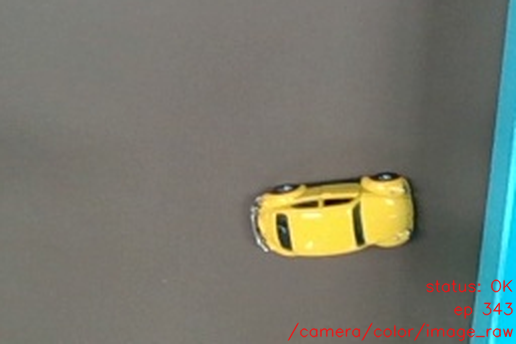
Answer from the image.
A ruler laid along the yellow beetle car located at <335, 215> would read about 107 mm.
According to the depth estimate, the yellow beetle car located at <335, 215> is 502 mm from the camera.
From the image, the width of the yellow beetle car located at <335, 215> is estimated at 46 mm.
